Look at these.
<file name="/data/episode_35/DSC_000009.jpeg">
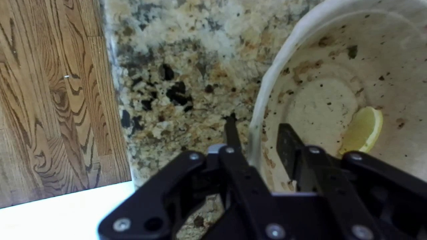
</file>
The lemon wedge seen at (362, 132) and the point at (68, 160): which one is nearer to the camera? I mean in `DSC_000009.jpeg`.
lemon wedge seen at (362, 132)
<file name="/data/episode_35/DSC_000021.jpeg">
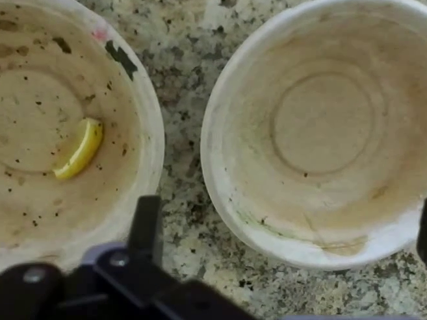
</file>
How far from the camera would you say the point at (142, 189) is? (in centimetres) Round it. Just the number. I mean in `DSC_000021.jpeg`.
34
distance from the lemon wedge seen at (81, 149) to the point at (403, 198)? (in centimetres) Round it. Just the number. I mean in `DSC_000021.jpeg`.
26
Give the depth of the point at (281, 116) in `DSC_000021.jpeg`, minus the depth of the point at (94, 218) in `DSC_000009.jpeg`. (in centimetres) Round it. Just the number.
-57
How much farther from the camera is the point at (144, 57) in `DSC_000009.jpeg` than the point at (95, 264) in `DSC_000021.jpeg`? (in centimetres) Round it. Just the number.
7
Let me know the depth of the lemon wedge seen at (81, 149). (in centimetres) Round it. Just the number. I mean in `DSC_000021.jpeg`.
36
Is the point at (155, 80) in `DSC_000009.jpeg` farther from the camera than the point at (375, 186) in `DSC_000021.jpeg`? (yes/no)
No.
